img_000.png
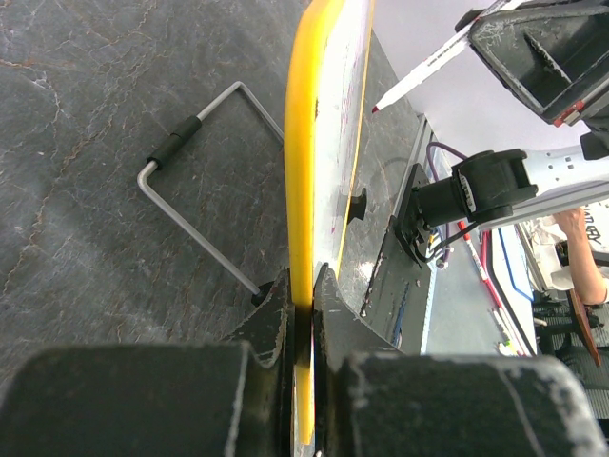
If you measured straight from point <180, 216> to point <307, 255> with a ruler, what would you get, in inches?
6.3 in
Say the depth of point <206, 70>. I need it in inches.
11.3 in
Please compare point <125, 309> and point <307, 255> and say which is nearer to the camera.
point <307, 255>
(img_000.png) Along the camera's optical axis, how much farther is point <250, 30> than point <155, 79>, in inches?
4.2 in
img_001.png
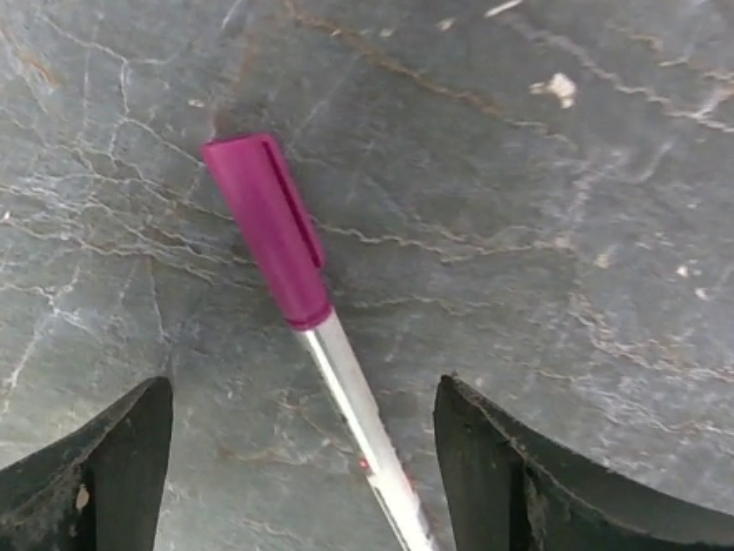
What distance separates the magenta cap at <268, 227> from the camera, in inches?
5.4 in
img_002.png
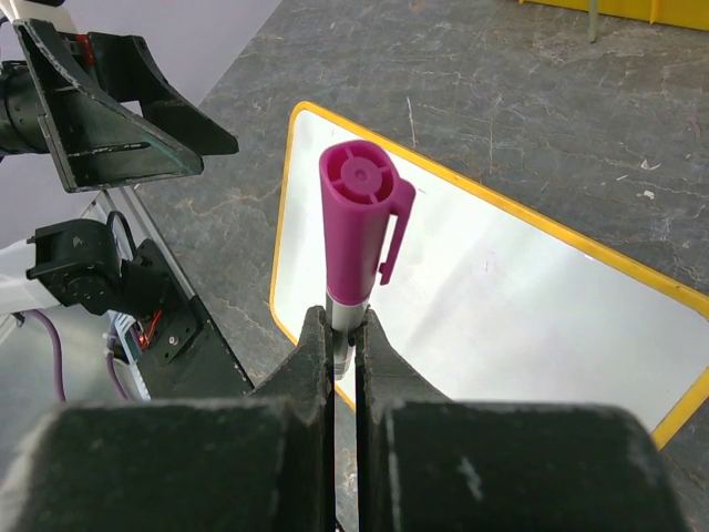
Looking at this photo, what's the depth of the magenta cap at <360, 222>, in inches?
2.6 in
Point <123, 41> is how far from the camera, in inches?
13.2 in
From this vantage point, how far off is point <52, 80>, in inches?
10.3 in
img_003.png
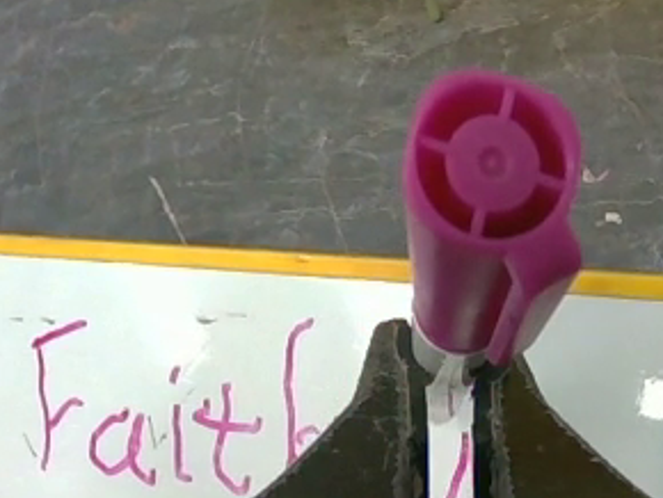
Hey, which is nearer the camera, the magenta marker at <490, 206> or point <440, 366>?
the magenta marker at <490, 206>
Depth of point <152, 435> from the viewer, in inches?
10.5 in
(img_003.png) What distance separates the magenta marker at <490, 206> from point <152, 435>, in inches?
8.8 in
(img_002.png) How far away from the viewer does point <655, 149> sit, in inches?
12.8 in
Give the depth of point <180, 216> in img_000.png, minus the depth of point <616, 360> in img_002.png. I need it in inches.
1.7 in
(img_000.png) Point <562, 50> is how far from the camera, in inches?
9.3 in
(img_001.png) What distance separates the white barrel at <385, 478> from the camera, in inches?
6.8 in
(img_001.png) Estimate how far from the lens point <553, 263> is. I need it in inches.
6.6 in
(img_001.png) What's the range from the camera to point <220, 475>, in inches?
6.4 in
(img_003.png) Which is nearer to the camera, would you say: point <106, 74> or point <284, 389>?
point <284, 389>
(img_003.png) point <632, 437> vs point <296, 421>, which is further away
point <296, 421>
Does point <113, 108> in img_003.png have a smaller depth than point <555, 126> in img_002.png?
no
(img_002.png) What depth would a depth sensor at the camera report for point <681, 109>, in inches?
12.8 in
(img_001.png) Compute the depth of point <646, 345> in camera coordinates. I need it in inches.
7.4 in
